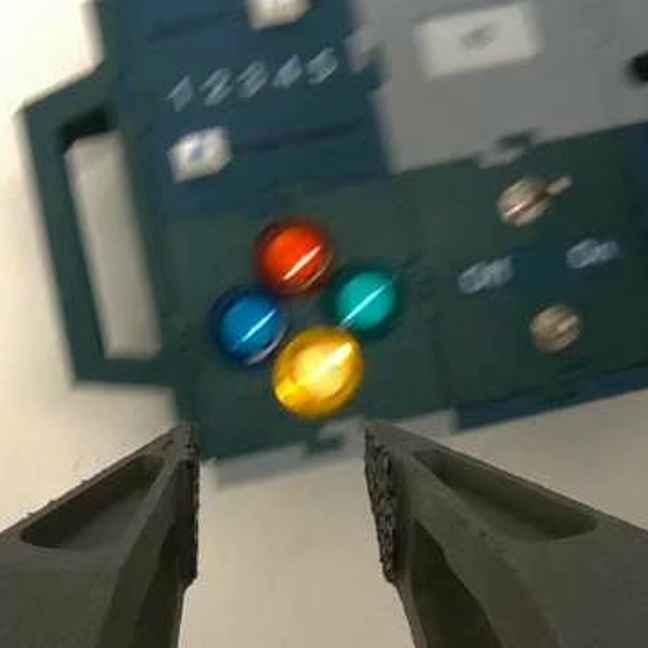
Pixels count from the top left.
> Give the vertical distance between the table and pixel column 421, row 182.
Roughly 8.7 centimeters
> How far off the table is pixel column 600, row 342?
Roughly 8.7 centimeters
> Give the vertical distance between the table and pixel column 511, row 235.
Roughly 8.7 centimeters
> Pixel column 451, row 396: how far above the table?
Roughly 8.8 centimeters
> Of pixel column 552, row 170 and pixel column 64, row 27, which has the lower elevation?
Pixel column 64, row 27
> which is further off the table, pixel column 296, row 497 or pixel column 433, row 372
Pixel column 433, row 372
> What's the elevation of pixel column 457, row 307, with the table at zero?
Roughly 8.8 centimeters
